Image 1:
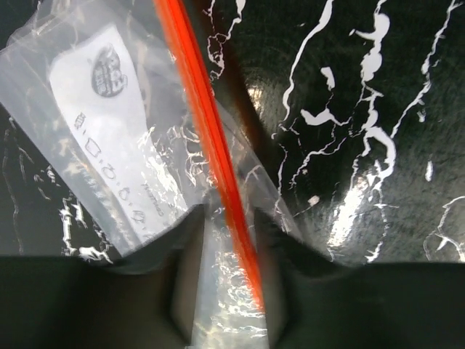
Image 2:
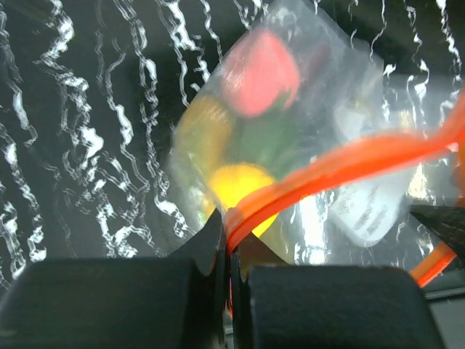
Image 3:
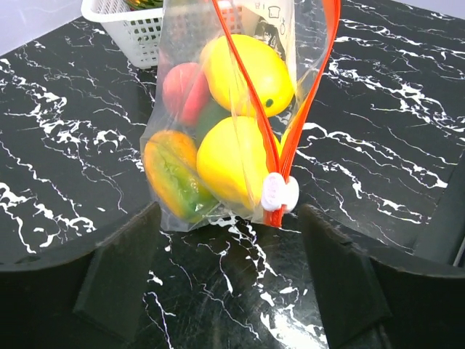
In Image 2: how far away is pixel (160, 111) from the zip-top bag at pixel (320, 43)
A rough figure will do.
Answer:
22 centimetres
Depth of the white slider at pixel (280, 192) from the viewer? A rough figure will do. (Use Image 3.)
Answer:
12 centimetres
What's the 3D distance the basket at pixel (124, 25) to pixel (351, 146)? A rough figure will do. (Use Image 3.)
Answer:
34 centimetres
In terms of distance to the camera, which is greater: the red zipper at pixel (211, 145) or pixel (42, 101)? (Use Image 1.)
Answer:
pixel (42, 101)
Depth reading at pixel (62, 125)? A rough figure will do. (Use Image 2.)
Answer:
40 centimetres
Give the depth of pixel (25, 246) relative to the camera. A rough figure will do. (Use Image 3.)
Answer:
30 centimetres
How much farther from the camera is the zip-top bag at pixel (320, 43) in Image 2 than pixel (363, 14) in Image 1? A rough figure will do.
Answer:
23 centimetres
